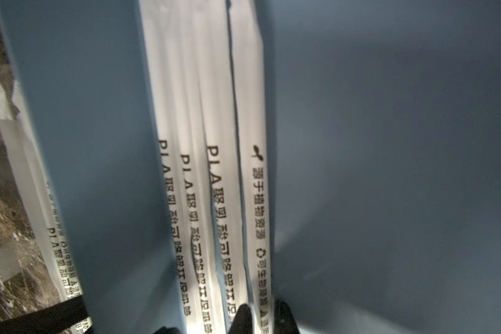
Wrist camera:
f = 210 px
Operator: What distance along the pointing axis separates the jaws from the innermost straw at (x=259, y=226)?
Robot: roughly 6 mm
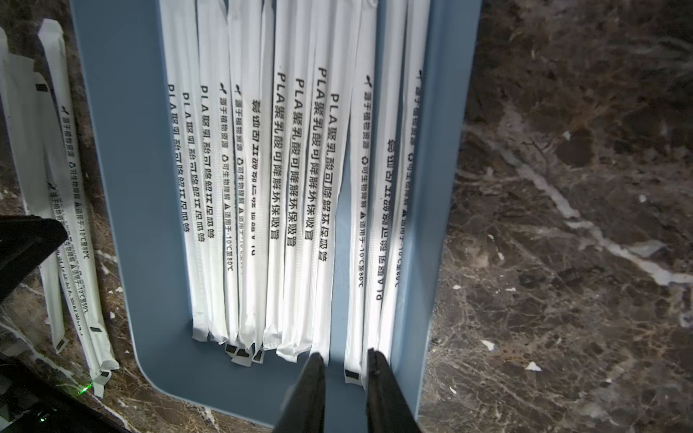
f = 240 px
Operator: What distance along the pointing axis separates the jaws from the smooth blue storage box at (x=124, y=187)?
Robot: roughly 71 mm
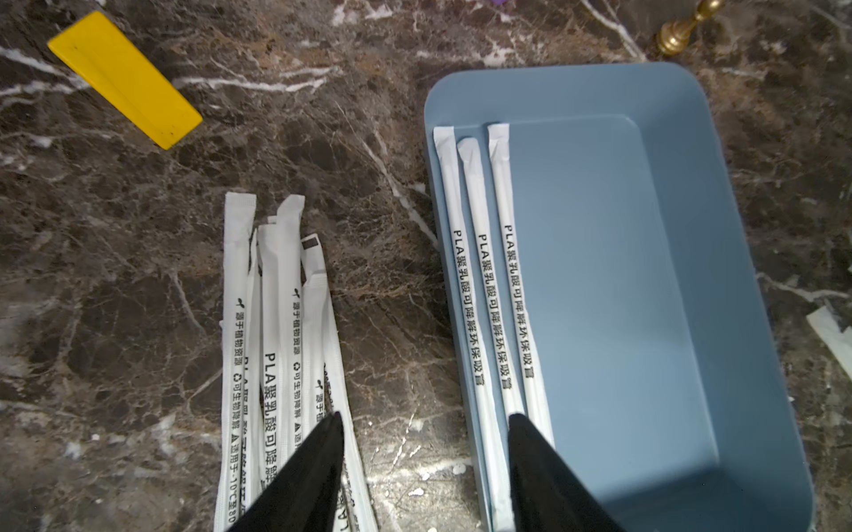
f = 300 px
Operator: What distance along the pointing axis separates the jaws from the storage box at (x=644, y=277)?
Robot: roughly 120 mm
